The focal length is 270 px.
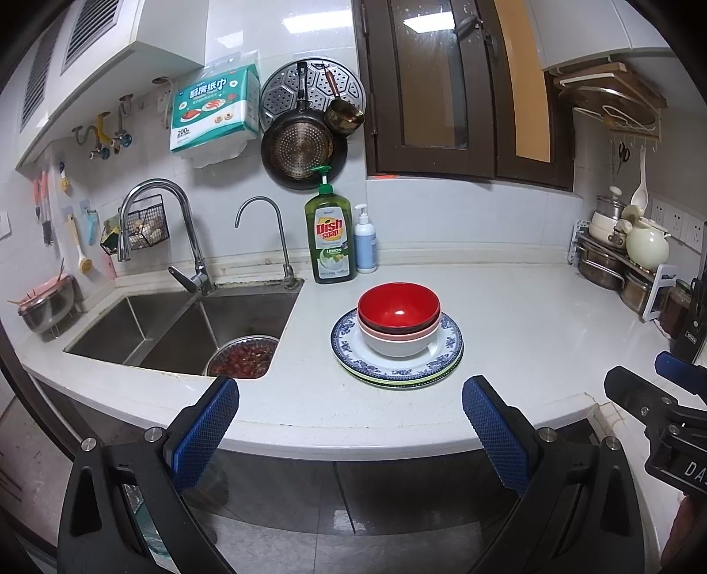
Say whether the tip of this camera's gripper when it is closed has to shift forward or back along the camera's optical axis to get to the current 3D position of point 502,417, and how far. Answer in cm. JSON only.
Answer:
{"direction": "back", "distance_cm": 5.5}

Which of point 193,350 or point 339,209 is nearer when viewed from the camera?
point 339,209

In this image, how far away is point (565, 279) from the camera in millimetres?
636

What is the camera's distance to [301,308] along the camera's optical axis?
1.956 feet

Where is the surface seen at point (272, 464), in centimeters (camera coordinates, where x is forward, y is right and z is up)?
(34.0, -11.6, -24.6)

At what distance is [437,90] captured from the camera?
57.6cm

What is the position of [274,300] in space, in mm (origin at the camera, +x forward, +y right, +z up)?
(717, -207, 0)

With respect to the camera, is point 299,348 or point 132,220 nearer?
point 299,348

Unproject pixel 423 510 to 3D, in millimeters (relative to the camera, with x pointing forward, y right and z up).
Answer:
(487, 173, -500)

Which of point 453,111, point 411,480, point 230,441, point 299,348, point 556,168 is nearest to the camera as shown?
point 230,441

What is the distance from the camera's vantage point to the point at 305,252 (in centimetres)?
77.8

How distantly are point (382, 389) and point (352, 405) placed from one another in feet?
0.169

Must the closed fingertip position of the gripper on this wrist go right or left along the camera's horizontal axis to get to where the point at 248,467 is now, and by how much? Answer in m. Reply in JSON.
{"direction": "left", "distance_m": 0.162}

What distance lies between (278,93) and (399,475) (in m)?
0.887

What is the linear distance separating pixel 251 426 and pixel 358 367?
0.176 metres

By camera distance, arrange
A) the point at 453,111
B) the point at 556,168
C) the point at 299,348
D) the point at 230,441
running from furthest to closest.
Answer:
the point at 556,168
the point at 453,111
the point at 299,348
the point at 230,441

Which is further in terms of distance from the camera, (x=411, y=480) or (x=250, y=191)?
(x=250, y=191)

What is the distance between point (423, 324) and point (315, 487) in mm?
345

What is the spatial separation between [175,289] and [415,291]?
0.801 m

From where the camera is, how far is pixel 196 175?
66.6 cm

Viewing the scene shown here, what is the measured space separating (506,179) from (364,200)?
46.9 cm

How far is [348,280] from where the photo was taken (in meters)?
0.702

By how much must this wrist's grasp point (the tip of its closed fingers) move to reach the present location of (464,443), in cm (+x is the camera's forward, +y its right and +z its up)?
(15.8, 14.5, -14.7)

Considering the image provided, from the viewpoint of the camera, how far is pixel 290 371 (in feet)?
1.389

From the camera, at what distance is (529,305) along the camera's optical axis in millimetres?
533

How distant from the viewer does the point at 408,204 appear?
0.704m

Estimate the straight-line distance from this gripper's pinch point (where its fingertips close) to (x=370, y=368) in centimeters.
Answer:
26.4
